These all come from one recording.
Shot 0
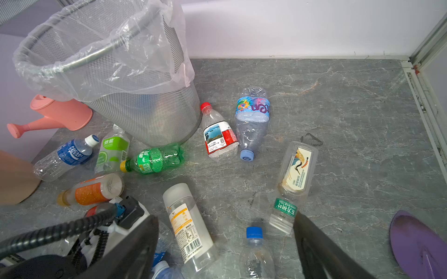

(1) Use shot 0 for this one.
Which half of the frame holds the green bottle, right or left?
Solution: Left
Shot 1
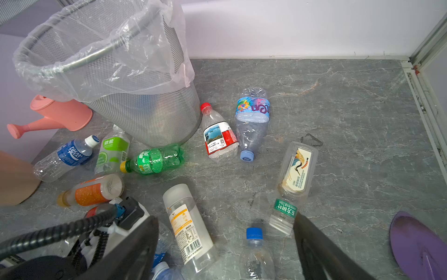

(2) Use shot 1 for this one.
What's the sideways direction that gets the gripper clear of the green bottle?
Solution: Right
